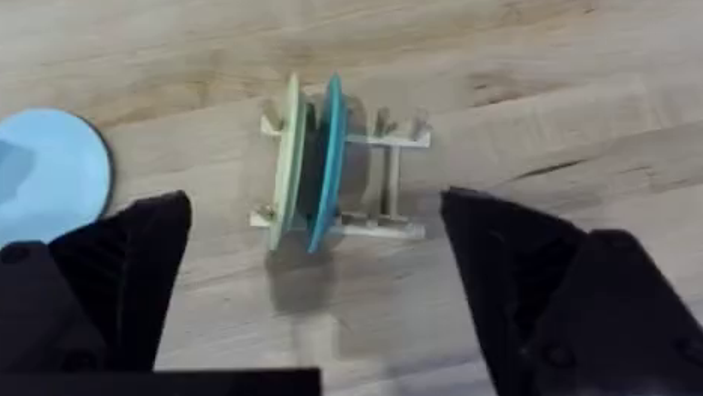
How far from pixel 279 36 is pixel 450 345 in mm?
266

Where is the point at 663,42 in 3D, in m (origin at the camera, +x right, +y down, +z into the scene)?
(0.237, -0.119, 0.431)

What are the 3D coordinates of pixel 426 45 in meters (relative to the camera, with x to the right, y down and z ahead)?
(0.058, -0.119, 0.429)

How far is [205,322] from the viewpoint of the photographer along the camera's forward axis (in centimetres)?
40.3

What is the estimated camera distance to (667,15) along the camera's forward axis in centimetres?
43.3

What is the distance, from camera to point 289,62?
1.401 feet

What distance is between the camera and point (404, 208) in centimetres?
41.4

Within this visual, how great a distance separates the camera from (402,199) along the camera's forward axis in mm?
415

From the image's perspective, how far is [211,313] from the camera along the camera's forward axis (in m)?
0.404

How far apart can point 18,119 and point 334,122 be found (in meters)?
0.275

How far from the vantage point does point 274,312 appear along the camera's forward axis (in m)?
0.404

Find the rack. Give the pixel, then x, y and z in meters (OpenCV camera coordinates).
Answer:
(381, 179), at (0.022, -0.014, 0.418)

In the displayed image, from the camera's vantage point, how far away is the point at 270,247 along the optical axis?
0.410 m

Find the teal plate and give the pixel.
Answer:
(333, 158)

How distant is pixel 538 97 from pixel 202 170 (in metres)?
0.262

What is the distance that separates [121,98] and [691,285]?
44.4cm
